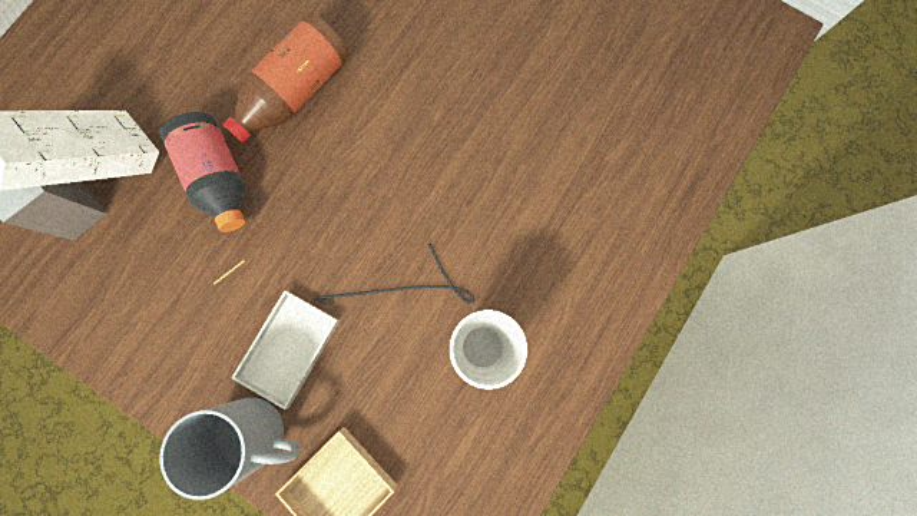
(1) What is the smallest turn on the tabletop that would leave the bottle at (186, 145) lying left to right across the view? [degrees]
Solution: 63 deg.
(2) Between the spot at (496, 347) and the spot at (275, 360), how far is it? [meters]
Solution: 0.26 m.
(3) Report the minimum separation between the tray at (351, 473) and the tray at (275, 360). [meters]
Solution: 0.06 m.
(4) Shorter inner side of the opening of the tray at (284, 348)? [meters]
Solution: 0.07 m.
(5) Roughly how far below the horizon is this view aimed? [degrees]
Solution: 81 deg.
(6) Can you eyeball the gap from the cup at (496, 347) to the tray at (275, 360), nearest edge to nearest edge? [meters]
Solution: 0.15 m.
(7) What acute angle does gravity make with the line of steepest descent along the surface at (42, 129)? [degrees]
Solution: 37 deg.
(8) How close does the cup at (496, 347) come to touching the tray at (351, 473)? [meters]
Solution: 0.15 m.
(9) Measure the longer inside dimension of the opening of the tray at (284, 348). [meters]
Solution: 0.11 m.
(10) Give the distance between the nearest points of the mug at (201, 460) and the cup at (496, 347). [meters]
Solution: 0.19 m.
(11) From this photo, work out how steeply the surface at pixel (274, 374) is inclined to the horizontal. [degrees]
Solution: 0 deg.
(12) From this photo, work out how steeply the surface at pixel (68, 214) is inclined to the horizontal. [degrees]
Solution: 90 deg.
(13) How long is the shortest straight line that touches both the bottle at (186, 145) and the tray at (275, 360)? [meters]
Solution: 0.10 m.
